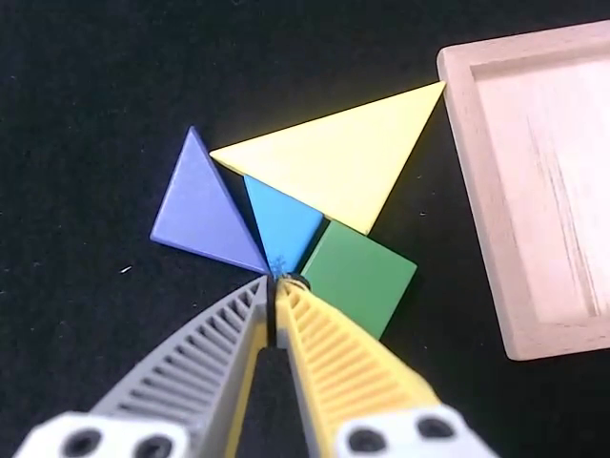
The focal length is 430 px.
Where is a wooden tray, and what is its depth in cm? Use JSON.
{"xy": [476, 191], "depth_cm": 16.2}
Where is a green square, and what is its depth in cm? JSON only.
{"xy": [361, 276], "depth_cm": 15.5}
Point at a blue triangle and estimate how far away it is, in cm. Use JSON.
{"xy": [205, 211], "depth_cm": 16.2}
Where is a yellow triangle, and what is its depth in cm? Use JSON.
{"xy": [339, 163], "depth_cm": 16.4}
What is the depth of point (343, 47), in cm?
18.7
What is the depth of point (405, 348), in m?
0.157
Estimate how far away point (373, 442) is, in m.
0.073
